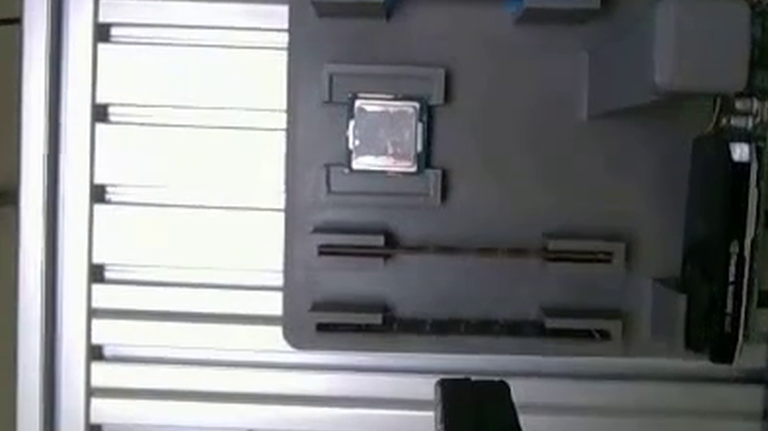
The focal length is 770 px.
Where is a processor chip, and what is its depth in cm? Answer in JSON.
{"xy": [384, 125], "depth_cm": 35.7}
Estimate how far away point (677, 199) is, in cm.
37.0
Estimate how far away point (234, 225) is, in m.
0.378
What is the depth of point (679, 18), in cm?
23.2
